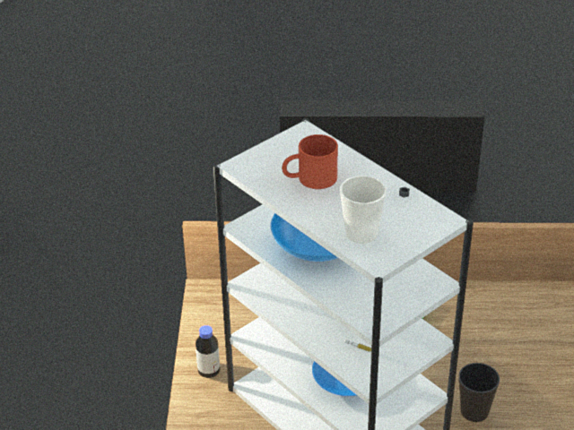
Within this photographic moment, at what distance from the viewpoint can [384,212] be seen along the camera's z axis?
2155mm

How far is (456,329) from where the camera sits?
2.297m

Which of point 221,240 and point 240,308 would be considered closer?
point 221,240

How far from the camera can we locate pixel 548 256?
301.8 centimetres

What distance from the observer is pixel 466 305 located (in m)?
2.891

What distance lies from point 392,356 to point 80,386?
1770 mm

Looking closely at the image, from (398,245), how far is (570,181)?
107.16 inches

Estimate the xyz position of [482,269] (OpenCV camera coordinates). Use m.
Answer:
(0.515, 0.143, 3.051)

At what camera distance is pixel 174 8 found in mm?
5775

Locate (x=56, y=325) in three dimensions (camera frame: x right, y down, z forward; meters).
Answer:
(-0.805, 0.386, 4.030)

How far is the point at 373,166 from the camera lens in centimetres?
226.8

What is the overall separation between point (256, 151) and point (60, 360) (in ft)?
6.049

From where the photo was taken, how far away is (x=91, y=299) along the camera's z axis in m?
4.130

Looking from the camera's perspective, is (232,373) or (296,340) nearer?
(296,340)

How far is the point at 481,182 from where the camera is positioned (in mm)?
4635

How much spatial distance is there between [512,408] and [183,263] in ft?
6.207

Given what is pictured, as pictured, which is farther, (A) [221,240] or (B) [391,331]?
(A) [221,240]
